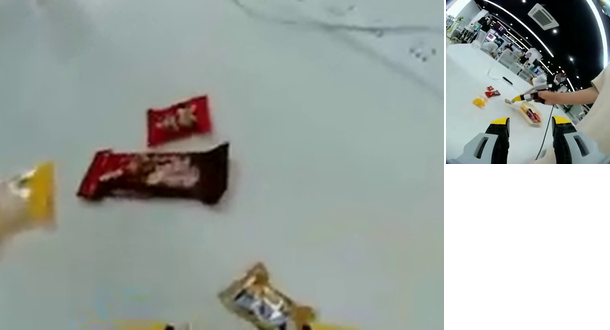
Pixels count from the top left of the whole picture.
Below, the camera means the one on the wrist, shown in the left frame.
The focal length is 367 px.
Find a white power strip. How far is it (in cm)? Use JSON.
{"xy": [439, 69], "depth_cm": 23.9}
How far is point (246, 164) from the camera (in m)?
0.218
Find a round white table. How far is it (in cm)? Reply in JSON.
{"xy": [406, 196], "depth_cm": 18.9}
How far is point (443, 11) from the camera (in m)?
0.279
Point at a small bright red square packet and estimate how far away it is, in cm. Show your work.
Pixel: (180, 123)
Edges: (148, 129), (210, 113)
Size in pixels = √((210 - 148)² + (129 - 113)²) = 64 px
Actual size ≈ 4.2 cm
Depth = focal length × actual size / size in pixels = 367 × 4.2 / 64 = 24.1 cm
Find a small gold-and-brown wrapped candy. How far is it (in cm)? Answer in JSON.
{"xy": [263, 305], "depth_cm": 16.9}
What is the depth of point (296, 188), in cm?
20.4
